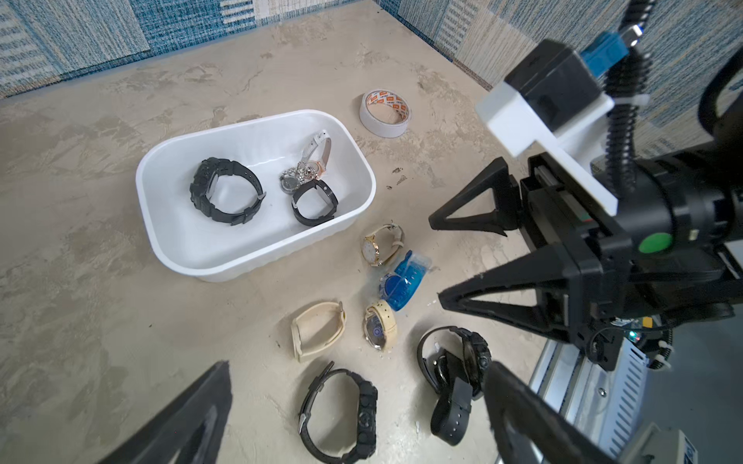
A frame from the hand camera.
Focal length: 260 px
To get the tape roll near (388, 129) farther from the gripper, should someone slide it right or left in the camera image?
Right.
Cutting a taut straight cable from the camera to each object, which object, the tape roll or the black-strapped watch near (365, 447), gets the shorter cable?
The black-strapped watch.
